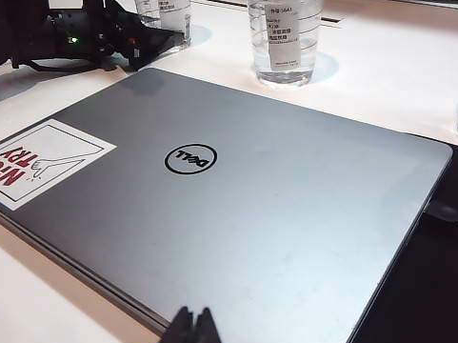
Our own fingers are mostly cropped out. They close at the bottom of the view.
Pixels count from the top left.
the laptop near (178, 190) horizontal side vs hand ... Left
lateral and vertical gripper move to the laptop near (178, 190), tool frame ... Left: 0.036 meters and down: 0.094 meters
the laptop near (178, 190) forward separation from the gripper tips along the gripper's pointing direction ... 0.181 meters
